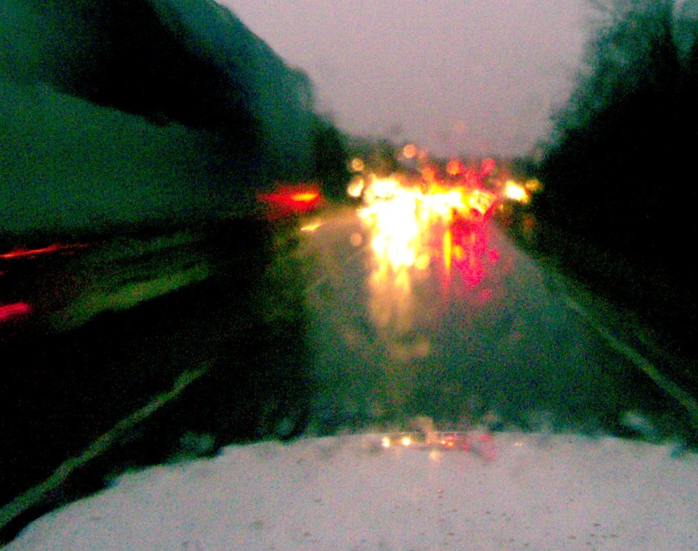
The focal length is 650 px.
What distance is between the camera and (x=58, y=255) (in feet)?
17.8

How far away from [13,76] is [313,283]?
21.0 feet

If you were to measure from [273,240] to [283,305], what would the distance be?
3112mm

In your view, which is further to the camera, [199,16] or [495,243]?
[495,243]

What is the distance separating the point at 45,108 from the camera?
510 cm

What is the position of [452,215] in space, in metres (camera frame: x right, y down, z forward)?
(4.74, -2.64, 28.34)

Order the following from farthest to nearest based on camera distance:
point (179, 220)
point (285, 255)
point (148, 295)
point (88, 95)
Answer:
1. point (285, 255)
2. point (179, 220)
3. point (148, 295)
4. point (88, 95)

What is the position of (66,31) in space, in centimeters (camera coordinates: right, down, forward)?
(-220, -194, 530)

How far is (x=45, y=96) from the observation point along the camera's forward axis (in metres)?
5.10

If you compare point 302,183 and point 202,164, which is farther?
point 302,183

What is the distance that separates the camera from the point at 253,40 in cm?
1001

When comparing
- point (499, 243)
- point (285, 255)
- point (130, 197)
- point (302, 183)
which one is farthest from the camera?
point (499, 243)

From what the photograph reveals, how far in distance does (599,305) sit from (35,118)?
6822mm

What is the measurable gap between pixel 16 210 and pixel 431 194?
7324cm

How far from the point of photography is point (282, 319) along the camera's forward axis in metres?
8.56

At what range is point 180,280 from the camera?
26.2 feet

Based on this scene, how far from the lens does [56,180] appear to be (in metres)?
5.30

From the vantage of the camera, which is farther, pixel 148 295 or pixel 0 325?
pixel 148 295

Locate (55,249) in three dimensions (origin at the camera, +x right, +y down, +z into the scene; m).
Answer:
(-2.18, -0.24, 5.32)

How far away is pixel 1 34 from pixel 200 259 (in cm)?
418

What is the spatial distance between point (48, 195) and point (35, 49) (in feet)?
3.50

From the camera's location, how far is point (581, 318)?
760cm

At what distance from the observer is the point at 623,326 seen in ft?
23.7
